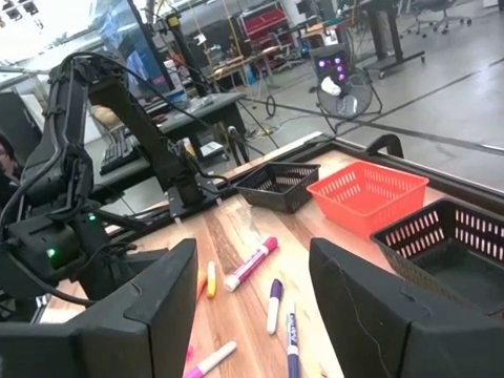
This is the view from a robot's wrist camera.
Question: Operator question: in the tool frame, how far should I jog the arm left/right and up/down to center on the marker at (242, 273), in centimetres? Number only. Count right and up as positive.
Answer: (2.1, -24.0)

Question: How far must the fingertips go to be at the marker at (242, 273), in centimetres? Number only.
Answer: 41.8

